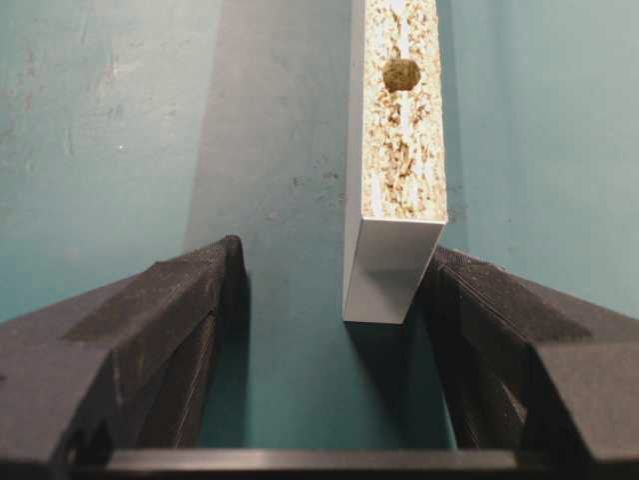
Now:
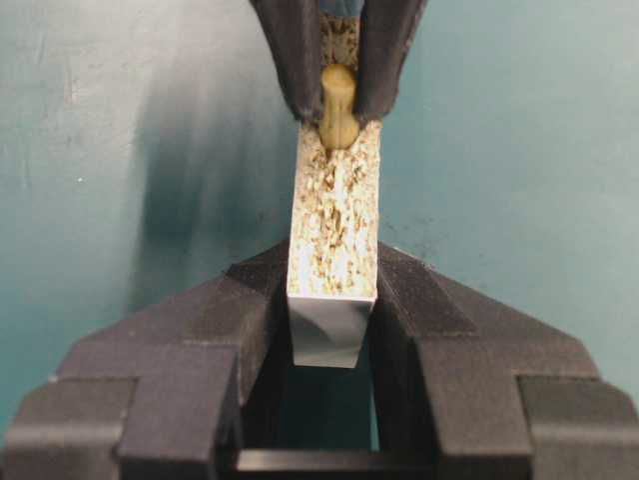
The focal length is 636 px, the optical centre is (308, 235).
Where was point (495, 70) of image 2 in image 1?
[520, 50]
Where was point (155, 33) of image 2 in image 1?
[193, 15]
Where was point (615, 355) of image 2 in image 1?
out of view
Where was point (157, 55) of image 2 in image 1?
[194, 35]
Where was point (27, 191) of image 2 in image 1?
[69, 158]
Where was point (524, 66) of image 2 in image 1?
[549, 47]
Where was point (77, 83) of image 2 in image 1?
[118, 60]
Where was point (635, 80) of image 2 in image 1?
out of view
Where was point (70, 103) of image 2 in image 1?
[111, 78]
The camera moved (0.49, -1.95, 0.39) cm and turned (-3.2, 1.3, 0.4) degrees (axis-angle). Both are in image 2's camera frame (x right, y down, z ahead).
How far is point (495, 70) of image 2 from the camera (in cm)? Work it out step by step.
Same point in image 1: (520, 50)
Lens distortion: small
Corrected for the turn = (520, 50) rotated by (3.2, -1.3, -0.4) degrees = (506, 11)
Parallax in y = 11 - 70 = -59 px
Pixels from centre = 11 - 235 = -224 px
Depth = (focal length * move down - pixels from centre * move ahead) / parallax = (636 * (-1.95) - (-224) * 0.39) / (-59) = (-1240.2 - (-87.36)) / (-59) = -1152.84 / (-59) = 19.5 cm
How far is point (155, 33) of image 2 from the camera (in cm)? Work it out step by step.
Same point in image 1: (193, 15)
Lens distortion: small
Corrected for the turn = (193, 15) rotated by (3.2, -1.3, -0.4) degrees = (174, -26)
Parallax in y = -26 - 33 = -59 px
Pixels from centre = -26 - 235 = -261 px
Depth = (focal length * move down - pixels from centre * move ahead) / parallax = (636 * (-1.95) - (-261) * 0.39) / (-59) = (-1240.2 - (-101.79)) / (-59) = -1138.41 / (-59) = 19.3 cm
